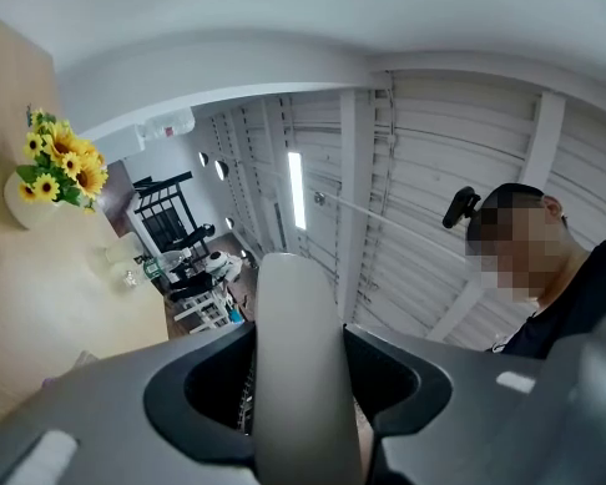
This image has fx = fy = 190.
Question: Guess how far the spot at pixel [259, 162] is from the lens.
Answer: Roughly 4357 mm from the viewpoint.

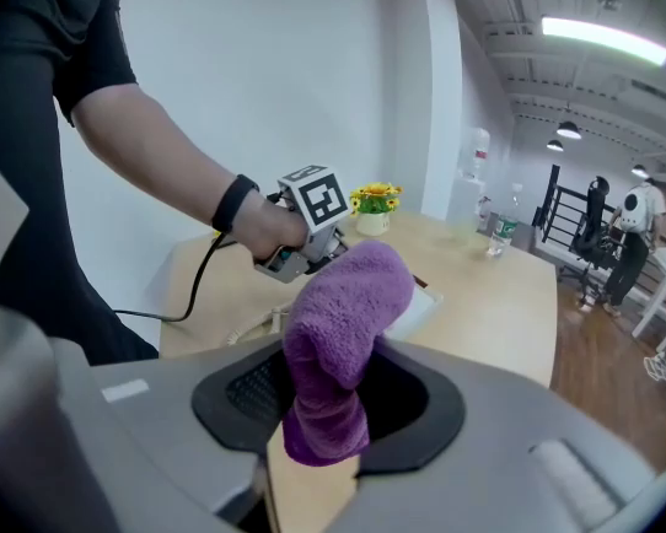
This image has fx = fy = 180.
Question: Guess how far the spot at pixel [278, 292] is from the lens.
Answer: Roughly 399 mm from the viewpoint.

